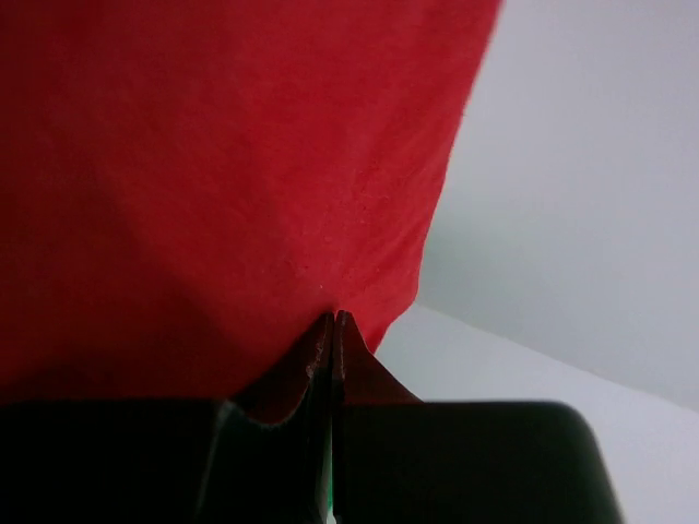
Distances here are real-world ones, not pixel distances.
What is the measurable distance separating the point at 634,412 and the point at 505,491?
0.720 meters

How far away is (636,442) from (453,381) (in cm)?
25.8

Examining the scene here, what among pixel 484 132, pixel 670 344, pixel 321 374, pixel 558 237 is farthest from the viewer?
pixel 670 344

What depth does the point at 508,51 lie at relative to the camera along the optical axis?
303 millimetres

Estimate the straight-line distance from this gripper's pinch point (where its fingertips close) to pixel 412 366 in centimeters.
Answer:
50.1

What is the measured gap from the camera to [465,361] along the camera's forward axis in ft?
2.069

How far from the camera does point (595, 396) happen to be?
0.613m

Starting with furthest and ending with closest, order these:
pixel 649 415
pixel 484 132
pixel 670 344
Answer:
pixel 649 415 → pixel 670 344 → pixel 484 132

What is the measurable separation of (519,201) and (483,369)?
29.7cm

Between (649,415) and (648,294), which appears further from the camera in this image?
(649,415)

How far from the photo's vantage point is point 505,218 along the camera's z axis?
0.450m

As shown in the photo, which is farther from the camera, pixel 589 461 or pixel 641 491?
pixel 641 491

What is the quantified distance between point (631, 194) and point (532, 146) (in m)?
0.096

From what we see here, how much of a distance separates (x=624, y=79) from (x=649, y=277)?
0.797ft

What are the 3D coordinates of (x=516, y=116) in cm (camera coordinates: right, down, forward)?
(13.2, -11.9, 34.4)

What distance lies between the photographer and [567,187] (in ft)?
1.264

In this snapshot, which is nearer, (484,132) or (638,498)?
(484,132)

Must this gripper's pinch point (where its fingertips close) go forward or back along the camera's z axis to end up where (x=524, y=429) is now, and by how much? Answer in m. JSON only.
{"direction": "back", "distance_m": 0.117}

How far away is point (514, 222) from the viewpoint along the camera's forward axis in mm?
449

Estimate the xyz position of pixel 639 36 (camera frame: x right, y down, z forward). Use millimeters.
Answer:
(179, -142, 265)

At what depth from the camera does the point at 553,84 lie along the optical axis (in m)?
0.311

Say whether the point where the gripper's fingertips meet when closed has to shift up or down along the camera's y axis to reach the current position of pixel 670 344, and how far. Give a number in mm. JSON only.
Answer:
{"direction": "down", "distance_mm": 79}

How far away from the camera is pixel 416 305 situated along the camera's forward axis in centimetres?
67.3

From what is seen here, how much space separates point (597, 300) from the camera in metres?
0.510

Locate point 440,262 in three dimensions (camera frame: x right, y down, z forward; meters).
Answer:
(0.116, -0.004, 0.566)

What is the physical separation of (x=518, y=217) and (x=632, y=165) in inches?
4.63

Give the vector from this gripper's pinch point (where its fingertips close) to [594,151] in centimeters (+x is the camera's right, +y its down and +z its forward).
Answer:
(20.1, -11.1, 19.5)
